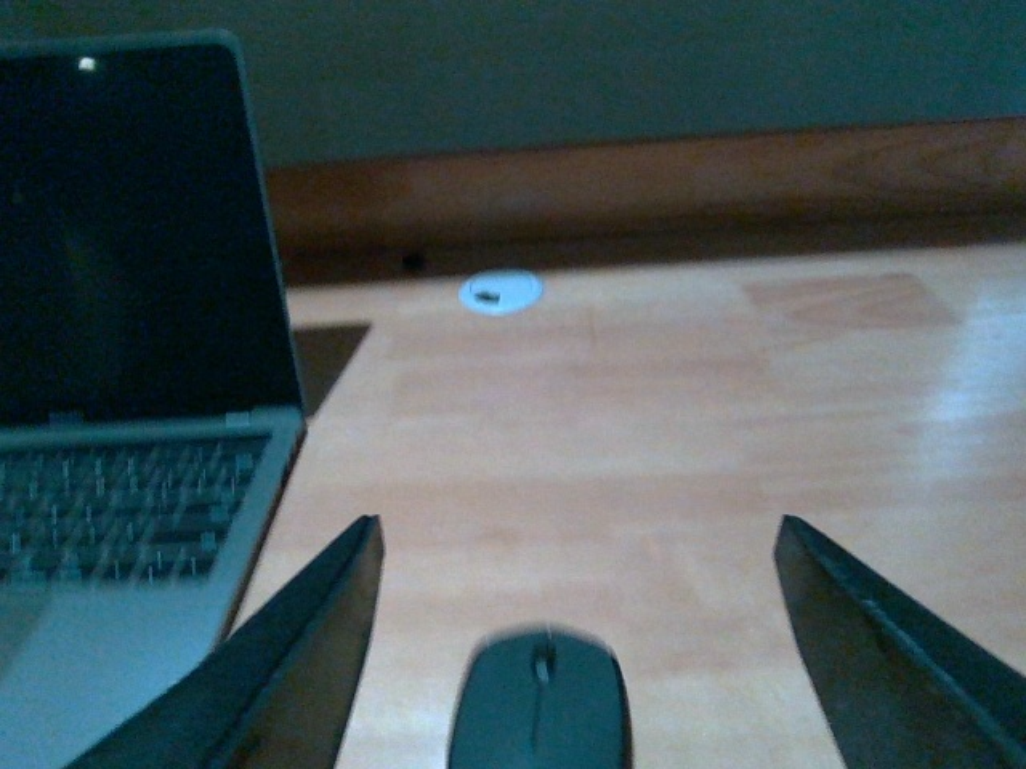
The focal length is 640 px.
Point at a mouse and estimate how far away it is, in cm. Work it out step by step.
Position in the image: (542, 697)
Edge pixels: (460, 697), (626, 697)
Apparent span = 626 - 460 = 166 px
Actual span ≈ 5.8 cm
Distance from the camera = focal length × actual span / apparent span = 640 × 5.8 / 166 = 22.4 cm
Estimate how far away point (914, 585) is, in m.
0.268
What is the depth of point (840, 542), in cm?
29.0
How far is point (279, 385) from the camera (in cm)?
38.9
